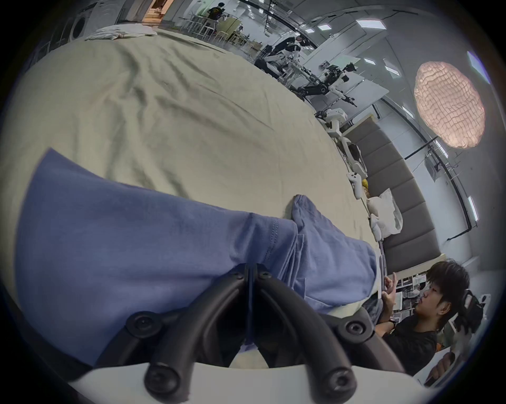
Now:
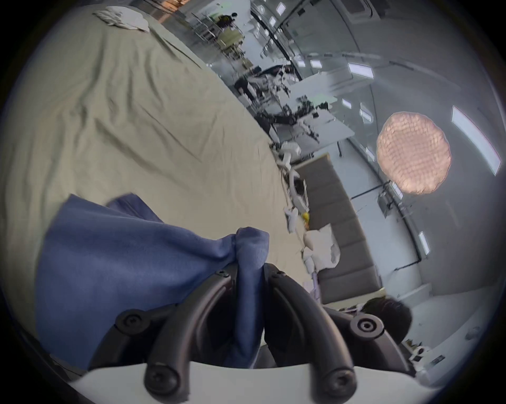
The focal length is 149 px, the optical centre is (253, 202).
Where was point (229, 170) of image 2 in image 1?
[297, 139]
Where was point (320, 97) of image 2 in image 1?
[343, 59]
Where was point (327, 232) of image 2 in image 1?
[388, 197]
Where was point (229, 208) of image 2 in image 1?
[311, 175]
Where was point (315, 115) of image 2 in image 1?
[345, 79]
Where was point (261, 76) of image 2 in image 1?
[276, 53]
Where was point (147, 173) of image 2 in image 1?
[234, 143]
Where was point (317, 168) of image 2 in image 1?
[364, 133]
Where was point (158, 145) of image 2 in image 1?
[233, 116]
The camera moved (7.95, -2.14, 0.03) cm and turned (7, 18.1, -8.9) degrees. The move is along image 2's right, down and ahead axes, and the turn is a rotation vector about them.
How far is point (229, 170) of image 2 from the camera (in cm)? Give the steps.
Same point in image 1: (297, 139)
Lens distortion: too large to triangulate
Depth ~ 37.7 cm
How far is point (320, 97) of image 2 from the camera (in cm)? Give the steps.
Same point in image 1: (343, 59)
Lens distortion: too large to triangulate
Depth ~ 328.1 cm
